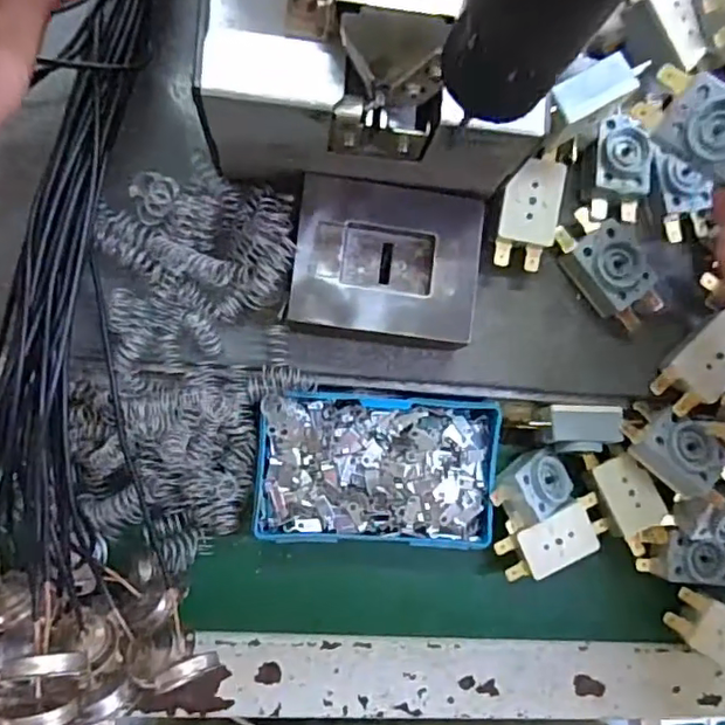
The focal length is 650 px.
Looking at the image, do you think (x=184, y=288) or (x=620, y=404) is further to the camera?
(x=620, y=404)

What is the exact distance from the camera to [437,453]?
1.029ft

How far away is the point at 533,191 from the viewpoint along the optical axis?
29.4 cm

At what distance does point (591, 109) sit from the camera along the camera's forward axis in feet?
0.885

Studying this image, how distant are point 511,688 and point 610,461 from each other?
127mm

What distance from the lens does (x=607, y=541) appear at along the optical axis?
0.334 m

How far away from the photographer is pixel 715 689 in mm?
338

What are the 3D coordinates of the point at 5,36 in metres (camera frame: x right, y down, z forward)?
(-0.106, -0.097, 0.198)

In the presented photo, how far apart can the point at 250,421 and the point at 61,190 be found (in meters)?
0.123

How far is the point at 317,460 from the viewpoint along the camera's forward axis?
0.309m

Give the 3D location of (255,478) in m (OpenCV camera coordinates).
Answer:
(-0.050, 0.055, 0.302)

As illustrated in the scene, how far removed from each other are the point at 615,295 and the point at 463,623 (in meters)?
0.179

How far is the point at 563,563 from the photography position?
31.7 centimetres

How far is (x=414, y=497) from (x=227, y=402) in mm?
99

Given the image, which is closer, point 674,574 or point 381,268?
point 381,268

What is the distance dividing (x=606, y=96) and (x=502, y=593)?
235mm

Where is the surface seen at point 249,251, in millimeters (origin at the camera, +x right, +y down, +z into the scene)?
(-49, -48, 284)

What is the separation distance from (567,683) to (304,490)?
0.173 m

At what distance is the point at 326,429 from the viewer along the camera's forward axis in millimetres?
311

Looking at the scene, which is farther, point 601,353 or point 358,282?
point 601,353

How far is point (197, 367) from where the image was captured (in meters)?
0.291
